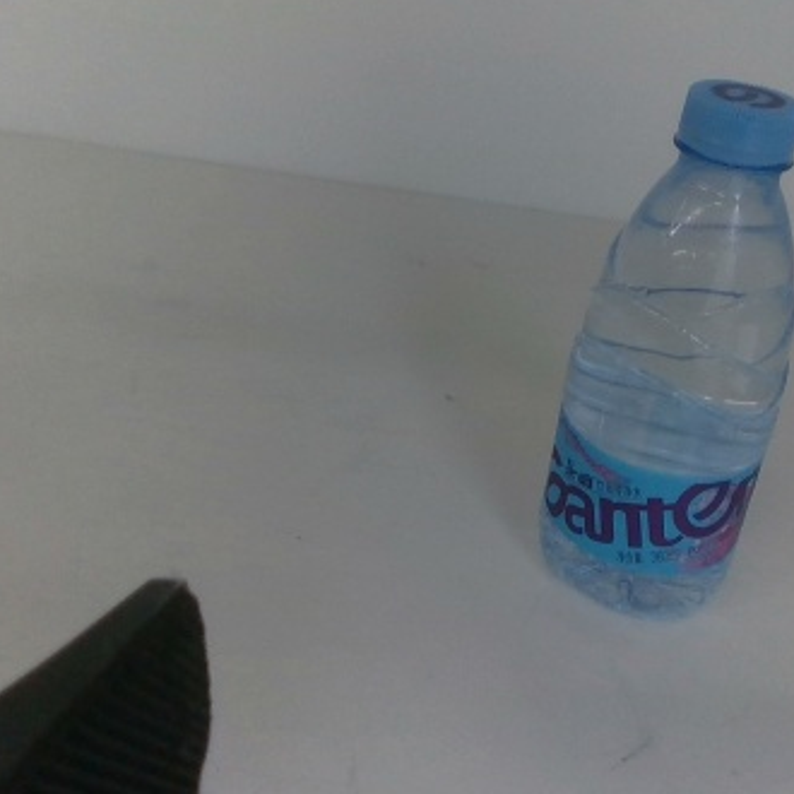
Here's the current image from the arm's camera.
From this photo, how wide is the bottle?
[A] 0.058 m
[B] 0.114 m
[A] 0.058 m
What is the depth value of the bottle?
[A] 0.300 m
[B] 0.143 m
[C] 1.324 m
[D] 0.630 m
[A] 0.300 m
